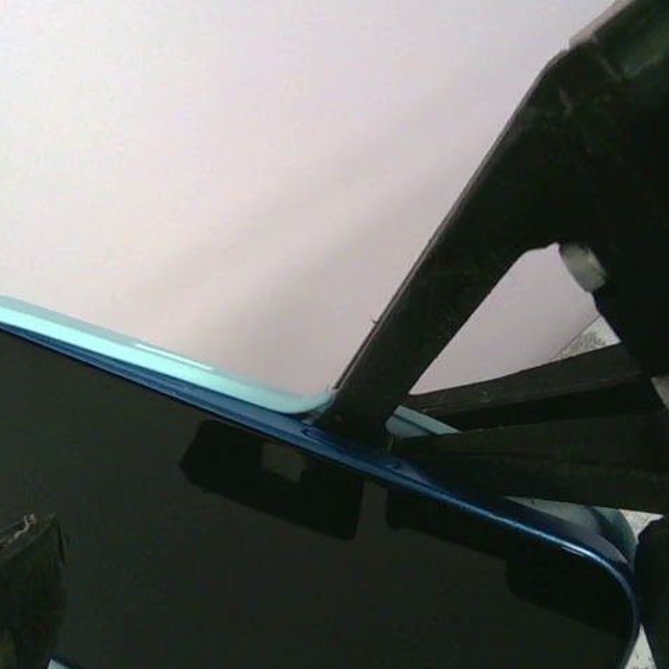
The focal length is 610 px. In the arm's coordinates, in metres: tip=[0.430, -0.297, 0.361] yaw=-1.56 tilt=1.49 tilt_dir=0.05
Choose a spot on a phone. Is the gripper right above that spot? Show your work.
Phone: at (276, 551)
Where the gripper would land: (390, 614)
Error right in the picture ~ -0.018 m
Error up in the picture ~ 0.010 m
Picture right, in the arm's axes = (cos(yaw), sin(yaw)) = (cos(-1.56), sin(-1.56)) = (0.011, -1.000)
Picture up, in the arm's axes = (-sin(yaw), cos(yaw)) = (1.000, 0.011)
Move = error right * picture right + error up * picture up = -0.018 * (0.011, -1.000) + 0.010 * (1.000, 0.011) = (0.010, 0.018) m
Target = tip + move = (0.430, -0.297) + (0.010, 0.018) = (0.440, -0.279) m
Distance to move = sqrt(0.010**2 + 0.018**2) = 0.021 m
Lined up (within 0.02 m)? 0.021 >= 0.02, so no
